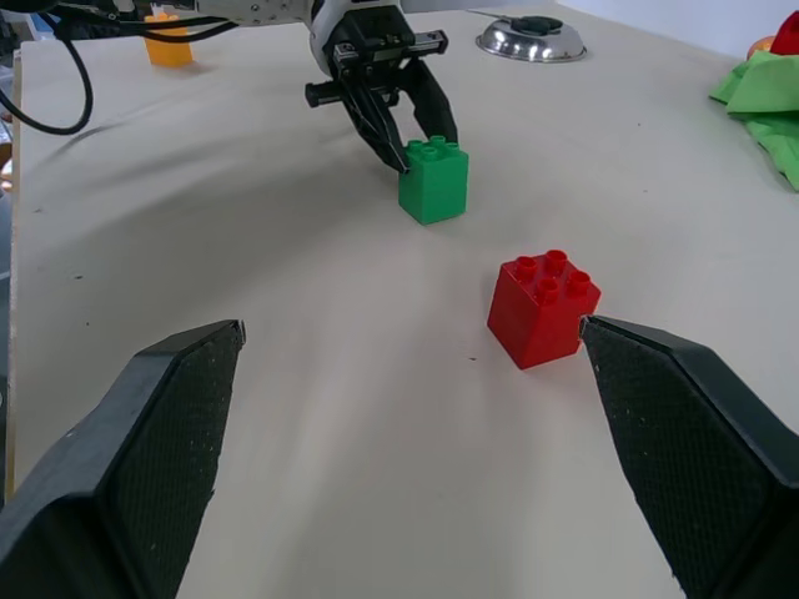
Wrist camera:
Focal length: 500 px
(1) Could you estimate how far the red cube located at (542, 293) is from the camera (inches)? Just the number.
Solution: 8.1
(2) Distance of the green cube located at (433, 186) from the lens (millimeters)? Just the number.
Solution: 297
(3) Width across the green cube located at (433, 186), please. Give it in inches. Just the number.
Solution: 1.7
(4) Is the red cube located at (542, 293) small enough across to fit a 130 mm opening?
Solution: Yes.
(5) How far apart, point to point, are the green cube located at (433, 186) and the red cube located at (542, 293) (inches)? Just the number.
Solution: 4.7
